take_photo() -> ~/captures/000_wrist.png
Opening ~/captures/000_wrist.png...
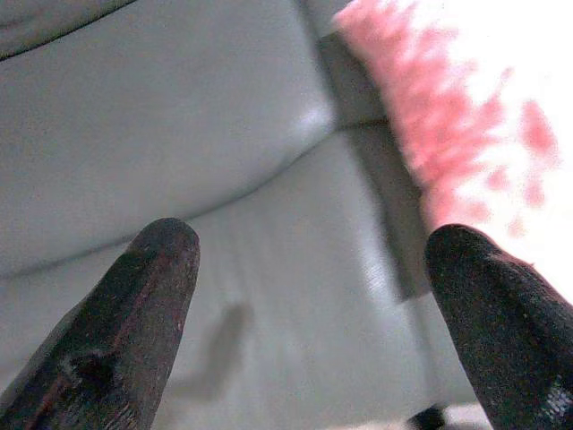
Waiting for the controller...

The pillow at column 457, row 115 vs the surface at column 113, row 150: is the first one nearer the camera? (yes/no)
yes
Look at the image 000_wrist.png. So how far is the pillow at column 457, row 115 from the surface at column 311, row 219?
around 13.7 centimeters
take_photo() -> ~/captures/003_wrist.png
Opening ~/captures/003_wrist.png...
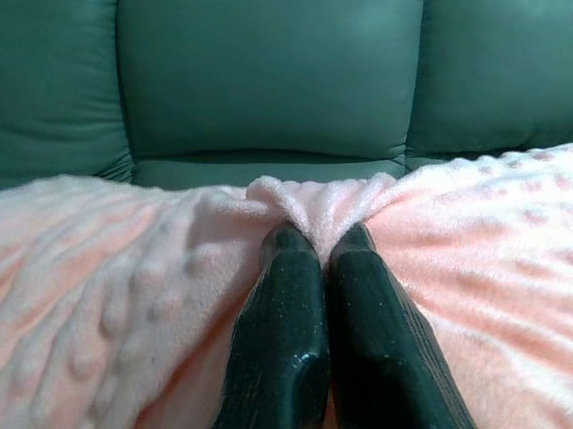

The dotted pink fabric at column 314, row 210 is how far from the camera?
around 9.8 centimeters
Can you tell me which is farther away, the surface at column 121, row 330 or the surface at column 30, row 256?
the surface at column 30, row 256
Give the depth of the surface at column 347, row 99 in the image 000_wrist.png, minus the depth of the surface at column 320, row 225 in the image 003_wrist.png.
24.2 centimeters
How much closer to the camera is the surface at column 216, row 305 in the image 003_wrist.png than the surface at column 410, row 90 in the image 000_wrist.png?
14.8 centimeters
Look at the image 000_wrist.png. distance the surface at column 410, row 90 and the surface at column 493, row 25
around 6.1 centimeters
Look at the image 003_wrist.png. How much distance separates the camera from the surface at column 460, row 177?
around 14.8 centimeters
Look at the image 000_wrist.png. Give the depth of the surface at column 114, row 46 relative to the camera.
around 39.9 centimeters
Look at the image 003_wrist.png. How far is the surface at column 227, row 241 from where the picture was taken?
around 11.4 centimeters
